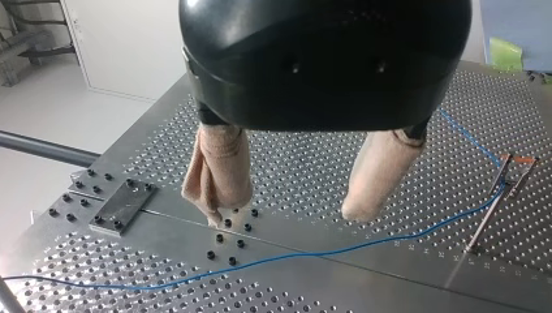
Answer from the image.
<question>quick q: the spot at (176, 24) farther from cam than the spot at (490, 94)? Write 1 for yes and 0 for no.</question>
<answer>1</answer>
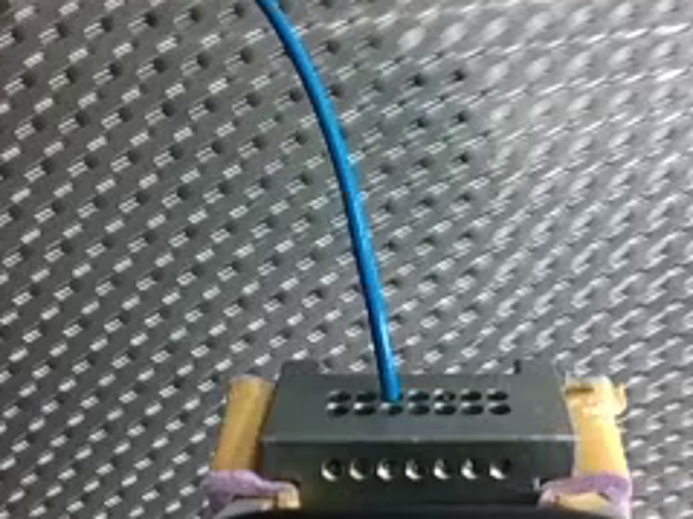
<question>quick q: the grey multi-hole connector at (416, 468) farther from cam than the spot at (369, 71)? Write 1 for yes and 0 for no.</question>
<answer>0</answer>
